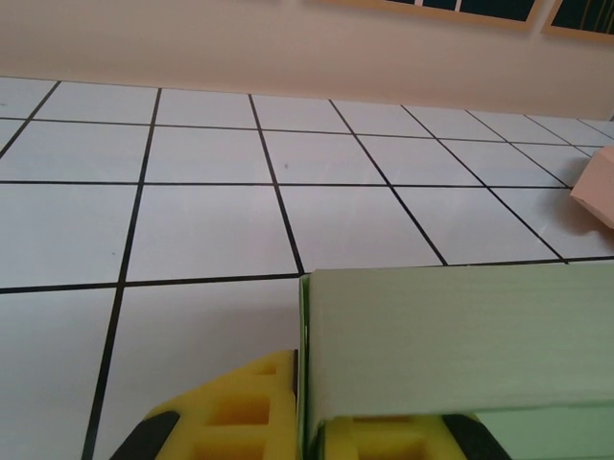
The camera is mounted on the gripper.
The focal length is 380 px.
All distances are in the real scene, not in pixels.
point (67, 410) → point (465, 84) length ... 58.3 cm.
point (296, 145) depth estimate ... 36.1 cm.
closer: point (67, 410) or point (460, 158) ... Point (67, 410).
point (465, 84) vs point (215, 396) depth delta ... 47.3 cm.
point (554, 298) depth from viewpoint ... 7.9 cm.
point (507, 322) z distance from camera ... 7.3 cm.
